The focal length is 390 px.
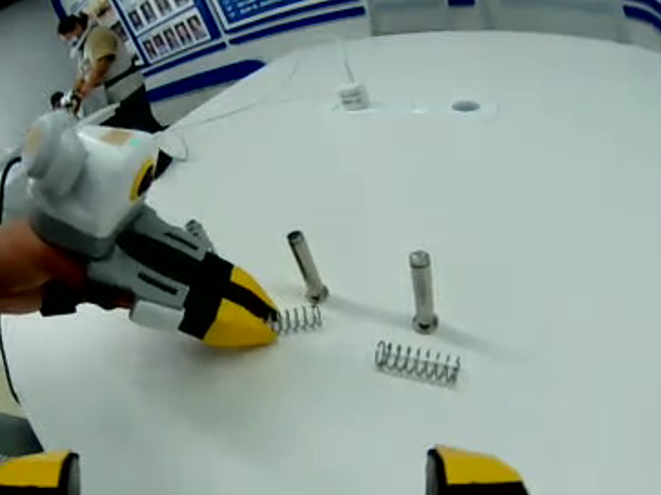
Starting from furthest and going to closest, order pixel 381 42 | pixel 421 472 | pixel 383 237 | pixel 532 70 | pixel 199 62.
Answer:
pixel 199 62 > pixel 381 42 > pixel 532 70 > pixel 383 237 > pixel 421 472

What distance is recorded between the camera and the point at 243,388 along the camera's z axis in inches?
9.20

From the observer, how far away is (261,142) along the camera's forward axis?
563mm

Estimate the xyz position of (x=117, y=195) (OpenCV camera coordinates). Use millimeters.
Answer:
(-114, -30, 183)

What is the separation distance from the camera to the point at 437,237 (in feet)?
0.99

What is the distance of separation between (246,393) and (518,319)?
182 millimetres

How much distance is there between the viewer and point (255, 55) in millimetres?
2625

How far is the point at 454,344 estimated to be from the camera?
223 millimetres

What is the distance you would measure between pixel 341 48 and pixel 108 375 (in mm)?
1032

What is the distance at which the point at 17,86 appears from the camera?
297.7 cm

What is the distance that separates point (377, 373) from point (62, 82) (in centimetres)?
496.8

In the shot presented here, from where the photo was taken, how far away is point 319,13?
85.05 inches

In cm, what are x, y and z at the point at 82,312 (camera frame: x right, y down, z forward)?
(-26.7, 6.9, 35.0)

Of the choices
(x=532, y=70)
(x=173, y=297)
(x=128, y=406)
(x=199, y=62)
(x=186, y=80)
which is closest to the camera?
(x=173, y=297)

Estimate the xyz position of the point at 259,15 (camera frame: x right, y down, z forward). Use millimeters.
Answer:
(-420, -1664, 2340)

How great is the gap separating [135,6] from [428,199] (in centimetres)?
364.4

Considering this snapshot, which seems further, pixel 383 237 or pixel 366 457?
pixel 383 237

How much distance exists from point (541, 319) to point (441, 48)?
29.60 inches

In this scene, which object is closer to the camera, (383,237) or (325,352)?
(325,352)

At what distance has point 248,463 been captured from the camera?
19.1 centimetres

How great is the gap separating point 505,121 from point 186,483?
492 millimetres

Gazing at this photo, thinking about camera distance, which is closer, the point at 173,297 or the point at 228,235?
the point at 173,297

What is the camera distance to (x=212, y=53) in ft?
9.13
